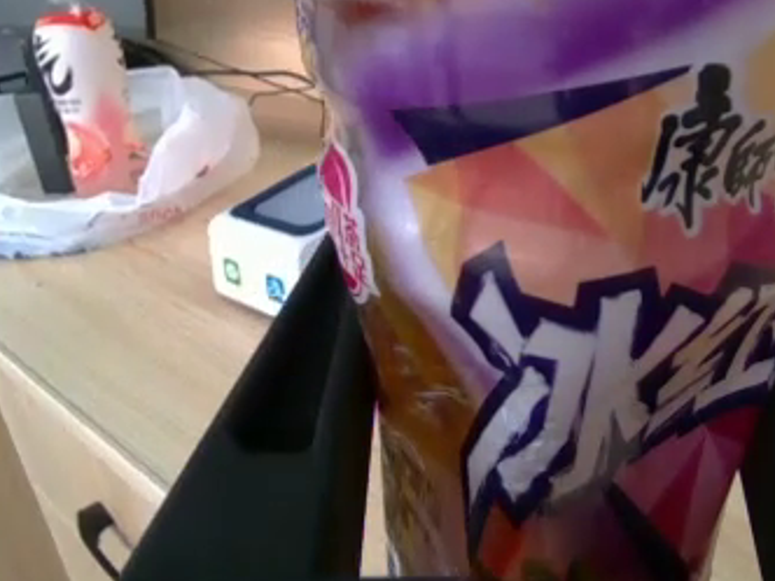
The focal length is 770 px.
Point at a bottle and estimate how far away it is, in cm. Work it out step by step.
Pixel: (80, 54)
Edge pixels: (48, 92), (124, 69)
Apparent size = sqrt((124 - 48)**2 + (92 - 69)**2) = 79 px
Real size ~ 6.2 cm
Distance from the camera = focal length * real size / apparent size = 770 * 6.2 / 79 = 60.4 cm
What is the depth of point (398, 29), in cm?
6.7
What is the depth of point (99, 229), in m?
0.594
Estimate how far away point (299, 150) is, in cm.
78.8
